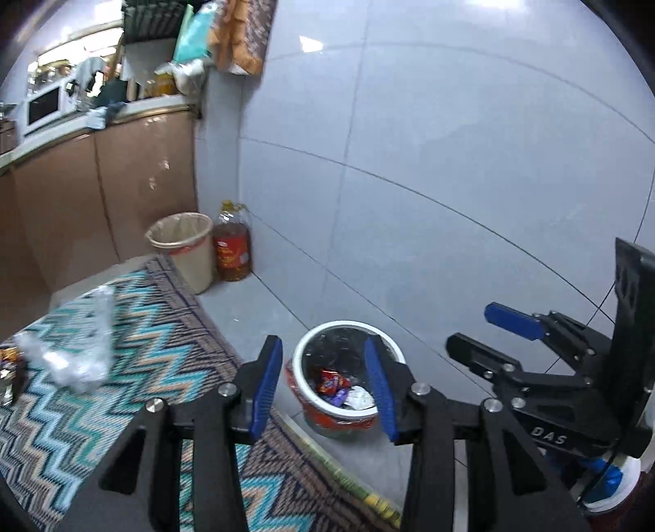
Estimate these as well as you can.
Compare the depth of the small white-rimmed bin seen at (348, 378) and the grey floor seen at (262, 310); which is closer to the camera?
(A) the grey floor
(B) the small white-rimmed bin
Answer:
B
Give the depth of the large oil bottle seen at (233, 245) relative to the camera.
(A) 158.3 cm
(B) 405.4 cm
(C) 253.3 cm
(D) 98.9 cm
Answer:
D
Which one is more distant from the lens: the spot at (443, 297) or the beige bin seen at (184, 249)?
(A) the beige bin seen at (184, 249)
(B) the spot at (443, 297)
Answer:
A
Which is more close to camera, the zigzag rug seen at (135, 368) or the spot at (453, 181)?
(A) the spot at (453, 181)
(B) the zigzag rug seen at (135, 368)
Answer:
B
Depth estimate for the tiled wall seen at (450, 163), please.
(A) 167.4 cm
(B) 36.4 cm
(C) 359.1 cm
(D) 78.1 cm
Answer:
B
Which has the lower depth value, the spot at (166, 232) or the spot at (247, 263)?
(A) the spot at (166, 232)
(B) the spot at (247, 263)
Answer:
A
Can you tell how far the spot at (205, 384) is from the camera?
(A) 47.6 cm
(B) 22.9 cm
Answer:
B
